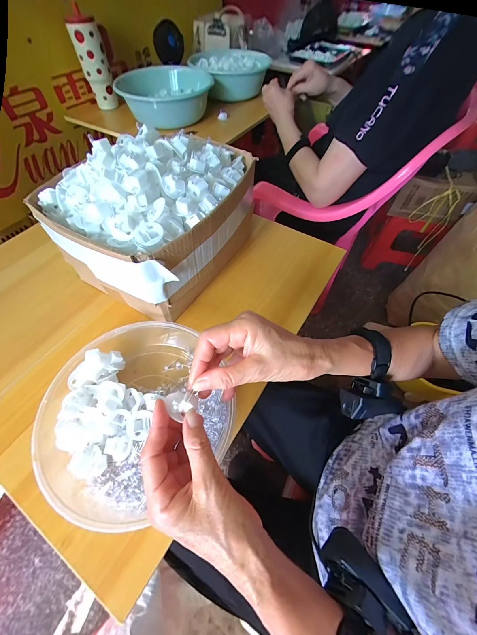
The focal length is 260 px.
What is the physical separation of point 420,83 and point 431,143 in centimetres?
10.1

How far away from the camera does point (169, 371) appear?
0.364m

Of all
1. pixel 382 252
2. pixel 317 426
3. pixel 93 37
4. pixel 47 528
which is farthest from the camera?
pixel 382 252

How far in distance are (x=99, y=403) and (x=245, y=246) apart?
1.238 ft

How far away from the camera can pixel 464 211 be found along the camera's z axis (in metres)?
0.875

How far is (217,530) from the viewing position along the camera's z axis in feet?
0.615

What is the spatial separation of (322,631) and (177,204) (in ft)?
1.371

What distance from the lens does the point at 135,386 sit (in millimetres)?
351

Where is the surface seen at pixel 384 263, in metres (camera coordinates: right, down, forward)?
(0.654, -0.243, 1.140)

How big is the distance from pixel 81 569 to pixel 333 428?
0.368 metres

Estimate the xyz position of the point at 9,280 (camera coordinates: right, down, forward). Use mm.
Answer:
(-414, -68, 460)

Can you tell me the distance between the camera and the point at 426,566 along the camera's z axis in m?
0.188

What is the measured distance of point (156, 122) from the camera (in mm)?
799

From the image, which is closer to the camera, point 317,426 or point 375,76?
point 317,426

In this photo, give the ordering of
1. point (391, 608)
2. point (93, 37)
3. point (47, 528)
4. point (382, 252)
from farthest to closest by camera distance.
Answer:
point (382, 252)
point (93, 37)
point (47, 528)
point (391, 608)

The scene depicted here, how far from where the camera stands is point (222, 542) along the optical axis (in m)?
0.185

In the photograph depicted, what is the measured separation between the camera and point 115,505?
0.271 m

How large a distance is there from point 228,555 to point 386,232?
3.901ft

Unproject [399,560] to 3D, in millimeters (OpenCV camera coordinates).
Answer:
(130, 196, 205)

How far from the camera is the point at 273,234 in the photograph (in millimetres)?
532

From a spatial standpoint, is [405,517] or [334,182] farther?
[334,182]

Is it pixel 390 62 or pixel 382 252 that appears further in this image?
pixel 382 252

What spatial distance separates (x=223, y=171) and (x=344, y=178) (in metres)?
0.338
